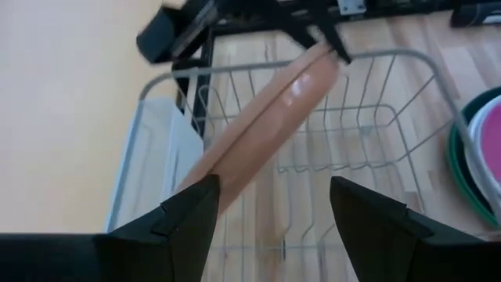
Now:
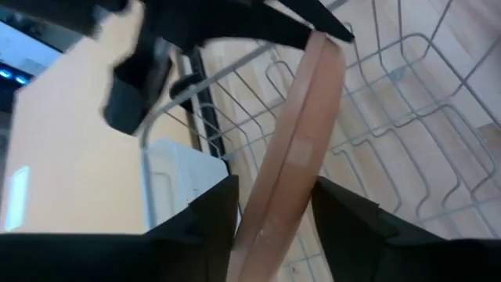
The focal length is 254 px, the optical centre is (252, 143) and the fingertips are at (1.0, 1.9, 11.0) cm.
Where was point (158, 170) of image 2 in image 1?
[147, 123]
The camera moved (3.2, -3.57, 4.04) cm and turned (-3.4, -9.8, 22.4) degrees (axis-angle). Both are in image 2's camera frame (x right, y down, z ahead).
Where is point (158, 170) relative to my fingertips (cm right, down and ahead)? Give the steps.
Same point in image 1: (147, 123)
Lens distortion: small
Corrected for the turn = (147, 123) rotated by (3.4, 9.8, -22.4) degrees = (191, 141)
Disparity in x = 191 − 158 = 33 px
Pixels from centre = 191 − 252 = -61 px
Depth = (focal length × move right − pixels from centre × move ahead) / disparity = (254 × 3.2 − (-61) × 4.04) / 33 = (812.8 − (-246.44)) / 33 = 1059.24 / 33 = 32.1 cm
Right of the camera = (x − centre x) × depth / focal length = (158 − 252) × 32.1 / 254 = -11.9 cm
Down from the camera = (y − centre y) × depth / focal length = (170 − 143) × 32.1 / 254 = 3.4 cm
From the fingertips = (right, down, depth) − fingertips = (-11.9, 3.4, 32.1) − (1.0, 1.9, 11.0) = (-12.9, 1.5, 21.1) cm
Between the fingers? no
